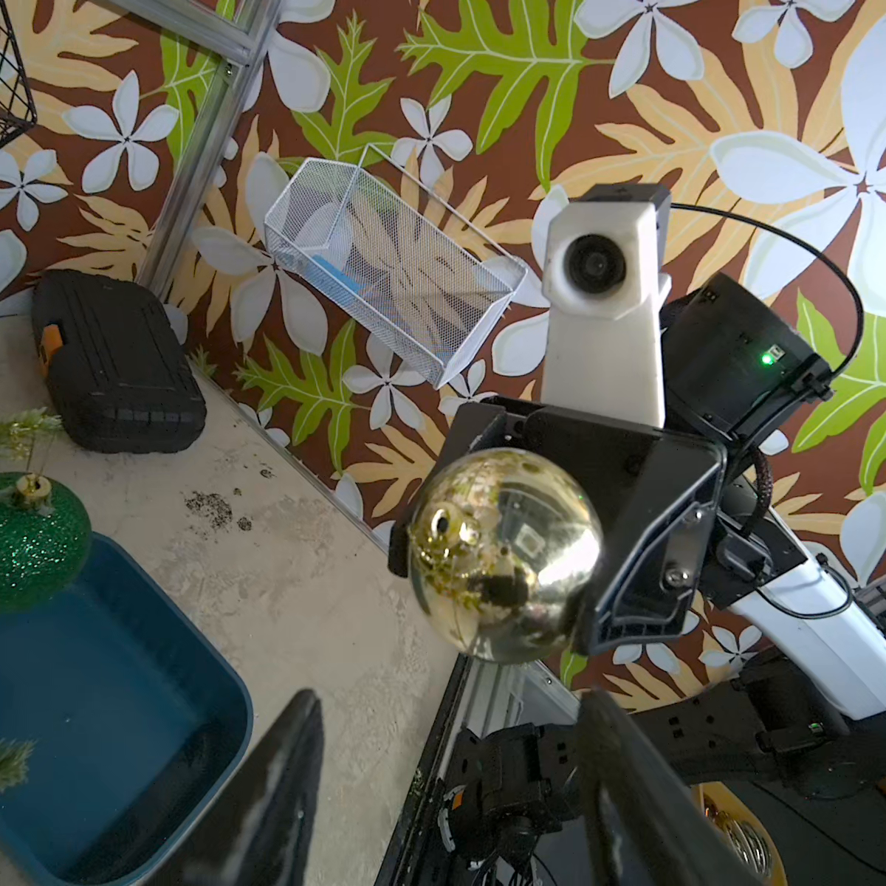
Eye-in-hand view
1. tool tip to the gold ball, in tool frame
Go 1.3 cm to the right, 0.9 cm up and 3.4 cm forward.
